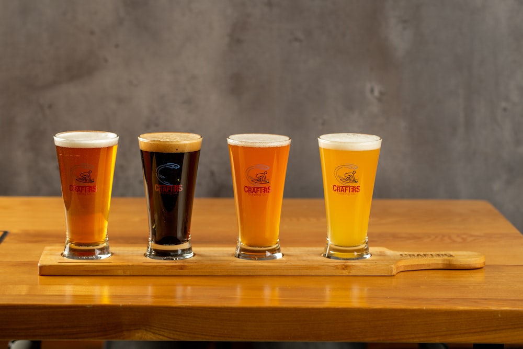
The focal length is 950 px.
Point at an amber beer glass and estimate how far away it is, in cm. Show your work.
Position in the image: (87, 190)
Edges: (86, 131), (87, 258)
Span in pixels = √((87 - 86)² + (258 - 131)²) = 127 px
Actual span ≈ 12.2 cm
Distance = focal length · actual span / span in pixels = 950 · 12.2 / 127 = 91.3 cm
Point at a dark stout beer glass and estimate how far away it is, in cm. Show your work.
Position in the image: (169, 191)
Edges: (169, 132), (169, 259)
Span in pixels = 259 - 132 = 127 px
Actual span ≈ 12.1 cm
Distance = focal length · actual span / span in pixels = 950 · 12.1 / 127 = 90.5 cm
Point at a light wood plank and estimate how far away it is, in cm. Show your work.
Position in the image: (258, 268)
Edges: (38, 265), (484, 262)
Span in pixels = √((484 - 38)² + (265 - 262)²) = 446 px
Actual span ≈ 42.9 cm
Distance = focal length · actual span / span in pixels = 950 · 42.9 / 446 = 91.4 cm
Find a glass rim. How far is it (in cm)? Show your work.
Position in the image: (349, 141)
Edges: (318, 137), (382, 139)
Span in pixels = √((382 - 318)² + (139 - 137)²) = 64 px
Actual span ≈ 6.2 cm
Distance = focal length · actual span / span in pixels = 950 · 6.2 / 64 = 92.0 cm
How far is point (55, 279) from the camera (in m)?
0.894
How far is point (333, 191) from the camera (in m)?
0.917
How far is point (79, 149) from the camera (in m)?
0.894
